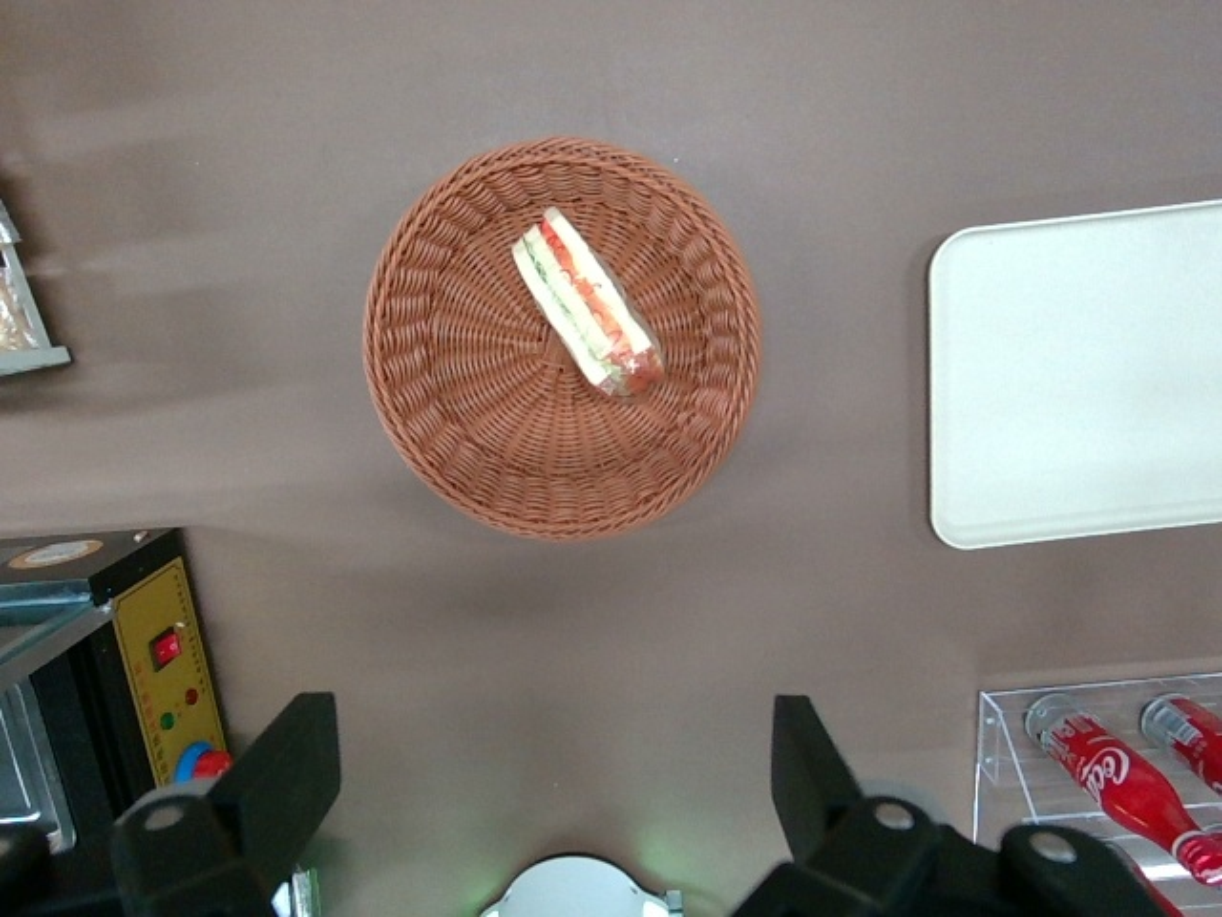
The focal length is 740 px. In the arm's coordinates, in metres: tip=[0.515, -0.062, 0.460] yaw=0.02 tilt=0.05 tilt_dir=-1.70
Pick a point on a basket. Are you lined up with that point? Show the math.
Basket: pixel (562, 335)
Where the gripper would land: (602, 414)
Offset right in the image ≈ -0.023 m
Offset up in the image ≈ 0.066 m
Image right, in the arm's axes = (cos(yaw), sin(yaw)) = (cos(0.02), sin(0.02)) = (1.000, 0.020)
Image up, in the arm's axes = (-sin(yaw), cos(yaw)) = (-0.020, 1.000)
Move = offset right × image right + offset up × image up = -0.023 × (1.000, 0.020) + 0.066 × (-0.020, 1.000) = (-0.024, 0.066) m
New position = tip + move = (0.515, -0.062) + (-0.024, 0.066) = (0.491, 0.004) m
Distance to move = √((-0.024)² + 0.066²) = 0.070 m
Lined up (within 0.02 m)? 0.070 ≥ 0.02, so no
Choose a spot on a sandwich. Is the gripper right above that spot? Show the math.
Sandwich: pixel (587, 302)
Where the gripper would land: (602, 414)
Offset right in the image ≈ -0.006 m
Offset up in the image ≈ 0.088 m
Image right, in the arm's axes = (cos(yaw), sin(yaw)) = (cos(0.02), sin(0.02)) = (1.000, 0.020)
Image up, in the arm's axes = (-sin(yaw), cos(yaw)) = (-0.020, 1.000)
Move = offset right × image right + offset up × image up = -0.006 × (1.000, 0.020) + 0.088 × (-0.020, 1.000) = (-0.008, 0.088) m
New position = tip + move = (0.515, -0.062) + (-0.008, 0.088) = (0.507, 0.026) m
Distance to move = √((-0.008)² + 0.088²) = 0.088 m
Lined up (within 0.02 m)? 0.088 ≥ 0.02, so no
